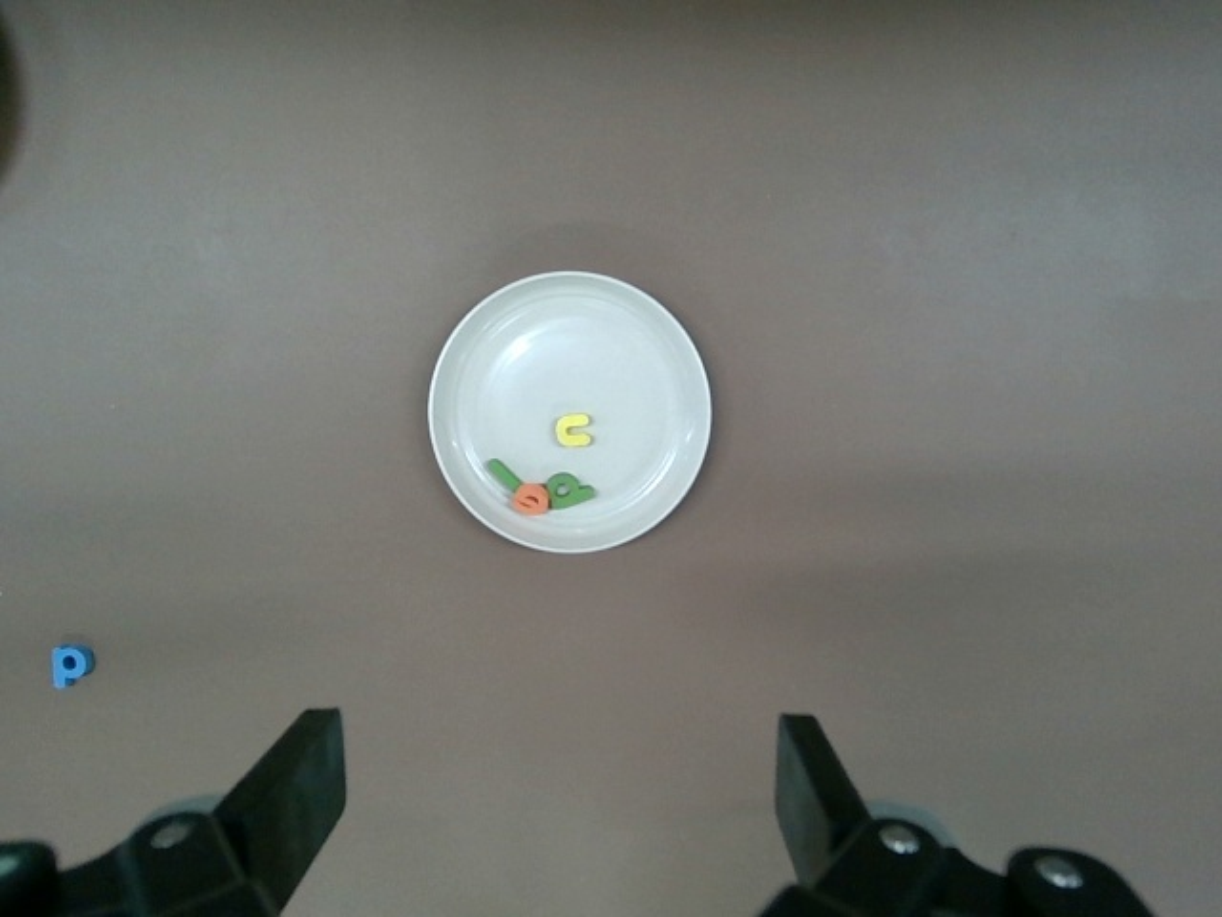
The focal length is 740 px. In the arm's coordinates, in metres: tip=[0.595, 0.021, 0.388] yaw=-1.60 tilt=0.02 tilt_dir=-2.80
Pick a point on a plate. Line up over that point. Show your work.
Plate: at (566, 377)
Where the gripper would land: (592, 473)
Error right in the image: about -0.018 m
Error up in the image: about 0.072 m
Image right, in the arm's axes = (cos(yaw), sin(yaw)) = (cos(-1.60), sin(-1.60)) = (-0.029, -1.000)
Image up, in the arm's axes = (-sin(yaw), cos(yaw)) = (1.000, -0.029)
Move = error right * image right + error up * image up = -0.018 * (-0.029, -1.000) + 0.072 * (1.000, -0.029) = (0.073, 0.016) m
New position = tip + move = (0.595, 0.021) + (0.073, 0.016) = (0.668, 0.037) m
Distance to move = sqrt(0.073^2 + 0.016^2) = 0.075 m
Already lined up (within 0.02 m)? 0.075 >= 0.02, so no
